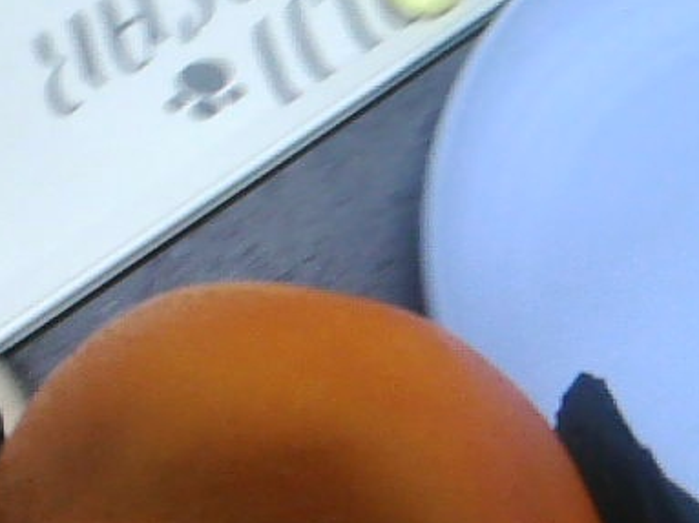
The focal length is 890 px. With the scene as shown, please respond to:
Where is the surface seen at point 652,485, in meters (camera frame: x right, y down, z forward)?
(0.030, 0.023, 0.092)

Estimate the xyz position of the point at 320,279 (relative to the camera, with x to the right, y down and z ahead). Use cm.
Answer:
(-0.8, 0.5, 23.3)

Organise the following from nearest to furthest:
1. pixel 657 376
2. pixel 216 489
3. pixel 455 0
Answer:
pixel 216 489 → pixel 657 376 → pixel 455 0

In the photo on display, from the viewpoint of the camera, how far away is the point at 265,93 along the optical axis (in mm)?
257

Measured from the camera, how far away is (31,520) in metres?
0.08

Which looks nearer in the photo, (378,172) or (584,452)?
(584,452)

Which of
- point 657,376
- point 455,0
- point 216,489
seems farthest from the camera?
point 455,0

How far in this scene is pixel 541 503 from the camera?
0.09 meters

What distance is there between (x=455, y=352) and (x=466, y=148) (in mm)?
151

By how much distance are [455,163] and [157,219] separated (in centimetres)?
8.0

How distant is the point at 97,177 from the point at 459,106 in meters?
0.10

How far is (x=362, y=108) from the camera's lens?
257 mm

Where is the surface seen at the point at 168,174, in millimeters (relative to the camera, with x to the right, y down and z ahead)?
(-50, -24, 245)

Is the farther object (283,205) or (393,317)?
(283,205)

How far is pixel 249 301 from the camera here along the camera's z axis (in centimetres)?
9.6

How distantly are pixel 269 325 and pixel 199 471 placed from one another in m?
0.02

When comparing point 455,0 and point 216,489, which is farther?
point 455,0

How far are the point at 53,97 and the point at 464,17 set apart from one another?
121 millimetres

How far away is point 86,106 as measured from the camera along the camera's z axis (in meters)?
0.26

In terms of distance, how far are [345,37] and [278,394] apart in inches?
7.82

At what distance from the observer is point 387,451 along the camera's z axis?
3.23 inches

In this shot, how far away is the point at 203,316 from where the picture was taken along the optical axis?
0.09m

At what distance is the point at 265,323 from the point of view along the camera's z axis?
91mm
